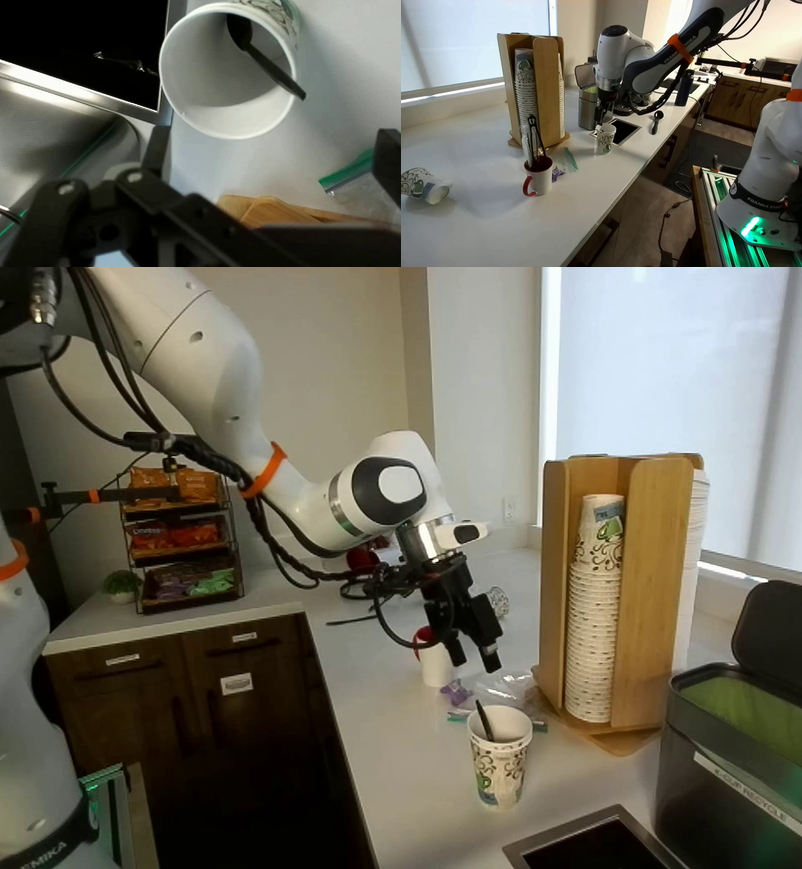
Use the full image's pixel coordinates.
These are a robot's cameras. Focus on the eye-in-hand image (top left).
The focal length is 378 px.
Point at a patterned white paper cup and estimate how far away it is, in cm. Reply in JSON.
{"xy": [195, 73], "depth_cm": 27.7}
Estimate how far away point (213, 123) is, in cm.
26.1
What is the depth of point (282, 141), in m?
0.386
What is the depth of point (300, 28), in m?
0.327
